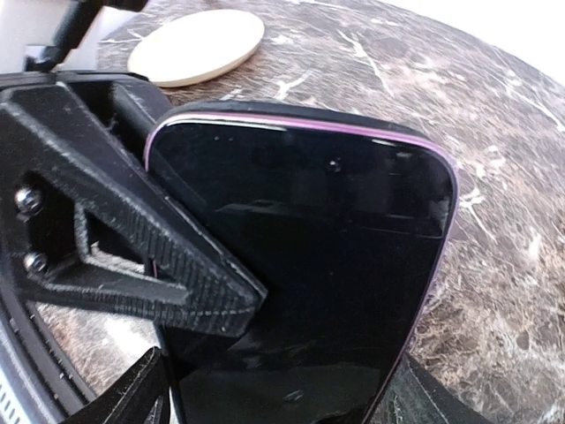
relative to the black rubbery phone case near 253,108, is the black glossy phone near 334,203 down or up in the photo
down
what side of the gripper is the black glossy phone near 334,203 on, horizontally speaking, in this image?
right
